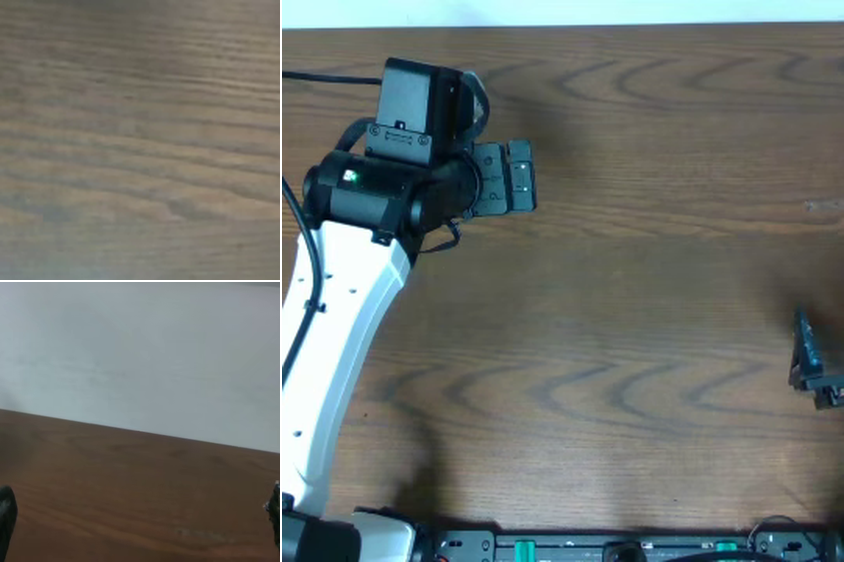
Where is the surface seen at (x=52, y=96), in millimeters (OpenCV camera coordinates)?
(-54, -26, 329)

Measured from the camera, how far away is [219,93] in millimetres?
362

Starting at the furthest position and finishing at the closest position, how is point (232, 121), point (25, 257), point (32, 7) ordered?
point (232, 121)
point (32, 7)
point (25, 257)

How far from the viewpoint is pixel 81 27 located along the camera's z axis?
13.47 inches

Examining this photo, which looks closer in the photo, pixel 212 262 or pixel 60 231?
pixel 60 231

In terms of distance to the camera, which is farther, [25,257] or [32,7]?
[32,7]

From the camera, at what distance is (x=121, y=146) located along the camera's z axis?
0.34 meters

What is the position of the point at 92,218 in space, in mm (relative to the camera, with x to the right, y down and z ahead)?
(-29, 47, 324)

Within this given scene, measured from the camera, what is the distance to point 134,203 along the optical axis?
1.093 feet

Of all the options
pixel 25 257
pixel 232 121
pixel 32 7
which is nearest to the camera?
pixel 25 257

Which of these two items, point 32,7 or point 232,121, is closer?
point 32,7

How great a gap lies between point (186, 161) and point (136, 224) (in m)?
0.05

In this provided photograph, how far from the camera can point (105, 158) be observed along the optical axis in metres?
0.33

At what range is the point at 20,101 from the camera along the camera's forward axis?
1.060 feet

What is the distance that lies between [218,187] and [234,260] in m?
0.05

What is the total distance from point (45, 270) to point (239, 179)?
138 mm

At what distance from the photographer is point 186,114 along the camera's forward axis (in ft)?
1.16

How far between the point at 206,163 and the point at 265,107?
0.193 feet

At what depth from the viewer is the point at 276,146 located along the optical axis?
14.48 inches

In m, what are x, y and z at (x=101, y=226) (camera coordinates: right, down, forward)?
(-0.024, 0.053, 0.325)

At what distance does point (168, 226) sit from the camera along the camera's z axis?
337 millimetres

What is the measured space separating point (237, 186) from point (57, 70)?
13.7cm

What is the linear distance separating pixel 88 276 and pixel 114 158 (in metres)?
0.07
